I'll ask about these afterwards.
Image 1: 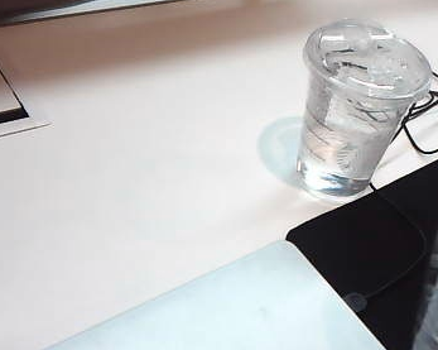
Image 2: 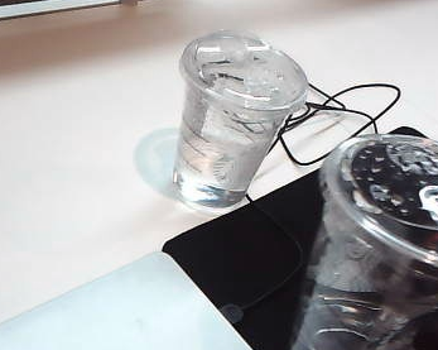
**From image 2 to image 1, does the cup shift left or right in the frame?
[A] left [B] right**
[B]

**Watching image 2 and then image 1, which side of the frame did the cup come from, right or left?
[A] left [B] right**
[A]

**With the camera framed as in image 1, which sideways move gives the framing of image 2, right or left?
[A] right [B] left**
[A]

